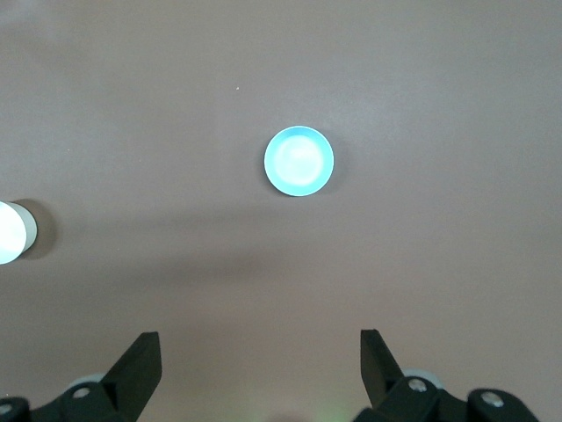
For my lab report, what is the width of the blue bowl at (x=299, y=160)?

12.5 cm

Tell me how far it is between the white bowl at (x=10, y=232) and the blue bowl at (x=299, y=160).

53.6 cm

